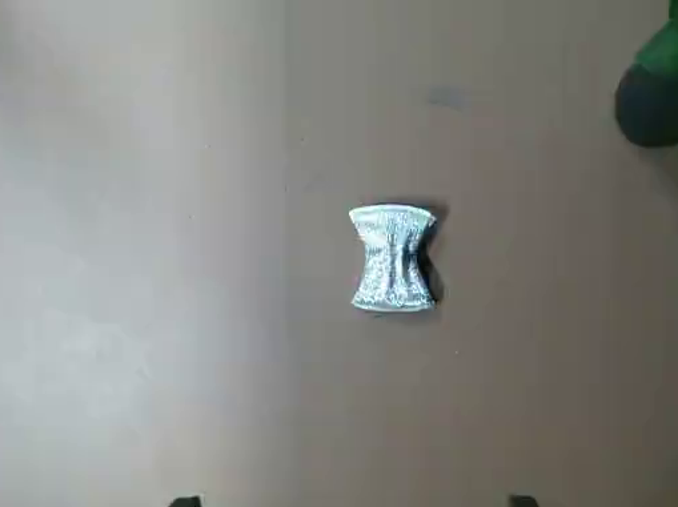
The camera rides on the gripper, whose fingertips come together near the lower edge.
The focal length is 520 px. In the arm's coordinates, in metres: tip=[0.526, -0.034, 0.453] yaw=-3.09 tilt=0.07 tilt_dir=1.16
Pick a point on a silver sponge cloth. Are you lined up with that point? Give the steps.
Silver sponge cloth: pixel (390, 229)
Where the gripper would land: (393, 302)
Offset right in the image ≈ -0.003 m
Offset up in the image ≈ 0.081 m
Image right, in the arm's axes = (cos(yaw), sin(yaw)) = (cos(-3.09), sin(-3.09)) = (-0.999, -0.052)
Image up, in the arm's axes = (-sin(yaw), cos(yaw)) = (0.052, -0.999)
Move = offset right × image right + offset up × image up = -0.003 × (-0.999, -0.052) + 0.081 × (0.052, -0.999) = (0.007, -0.081) m
Target = tip + move = (0.526, -0.034) + (0.007, -0.081) = (0.533, -0.115) m
Distance to move = √(0.007² + (-0.081)²) = 0.081 m
Lined up (within 0.02 m)? 0.081 ≥ 0.02, so no
